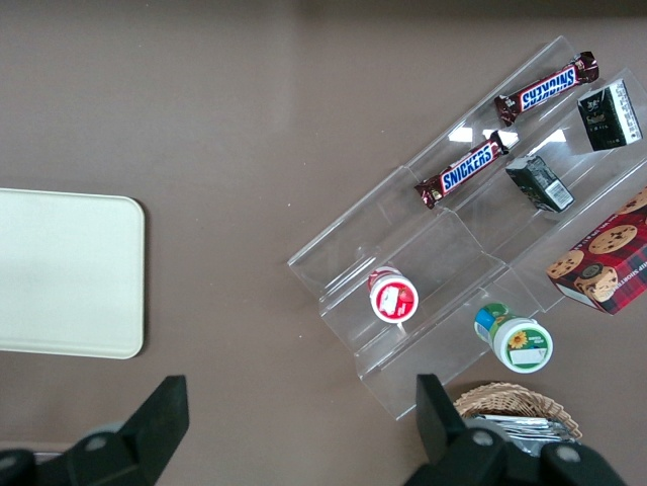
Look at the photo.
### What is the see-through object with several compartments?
It is a clear plastic organizer tray.

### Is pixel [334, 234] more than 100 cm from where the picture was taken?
No.

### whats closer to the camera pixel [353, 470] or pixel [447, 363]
Pixel [447, 363].

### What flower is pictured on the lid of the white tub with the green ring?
A yellow sunflower is pictured on the lid.

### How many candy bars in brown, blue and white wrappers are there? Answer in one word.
Two

